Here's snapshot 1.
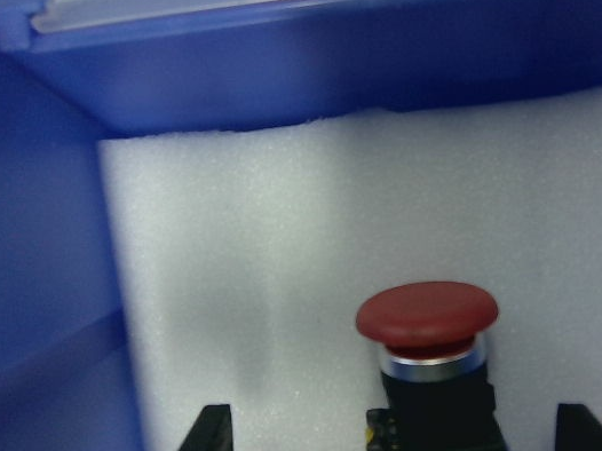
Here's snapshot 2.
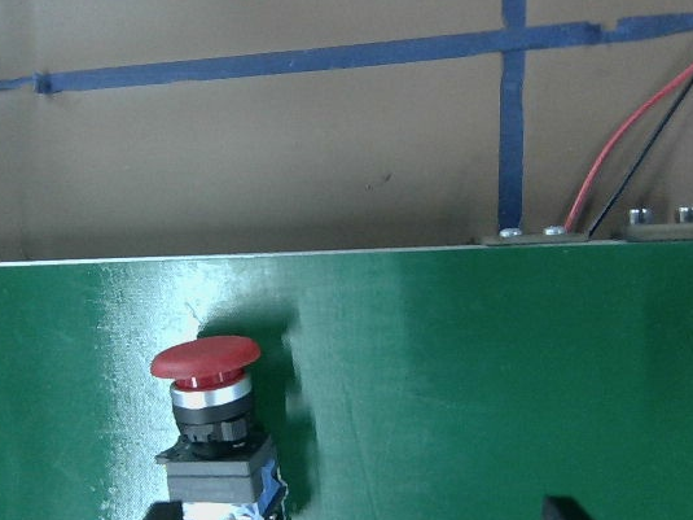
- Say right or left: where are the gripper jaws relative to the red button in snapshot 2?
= right
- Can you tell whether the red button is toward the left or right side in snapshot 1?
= right
